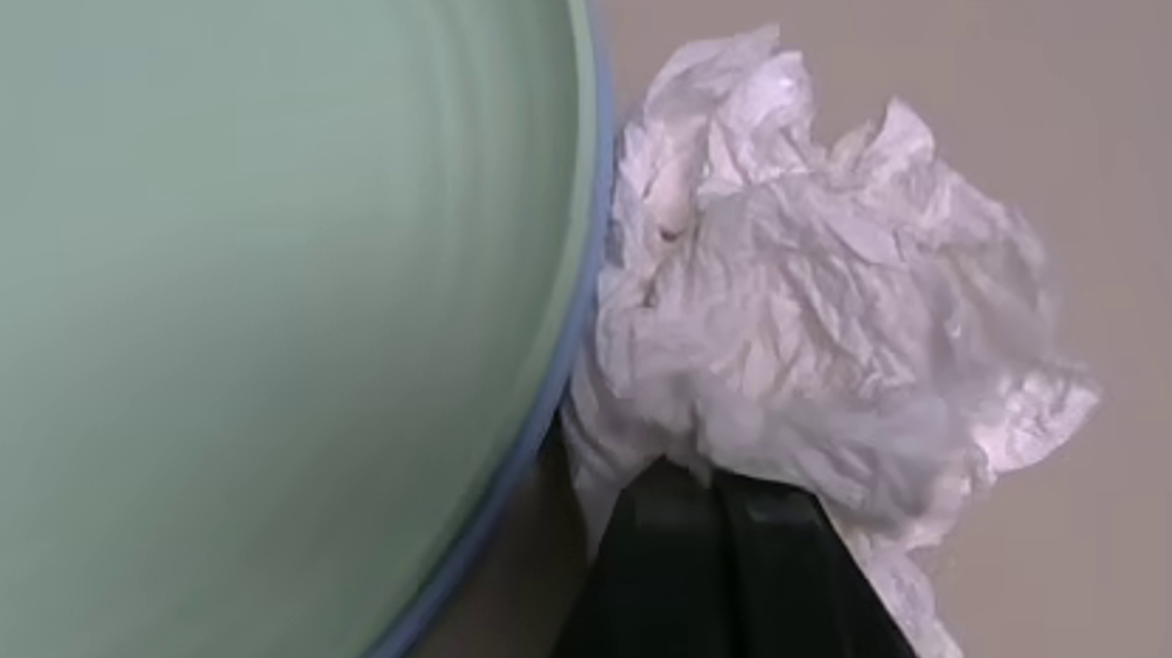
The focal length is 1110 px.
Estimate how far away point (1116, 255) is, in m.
0.164
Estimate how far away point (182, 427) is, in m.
0.143
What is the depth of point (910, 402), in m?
0.111
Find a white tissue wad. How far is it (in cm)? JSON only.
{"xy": [828, 317], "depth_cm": 11.4}
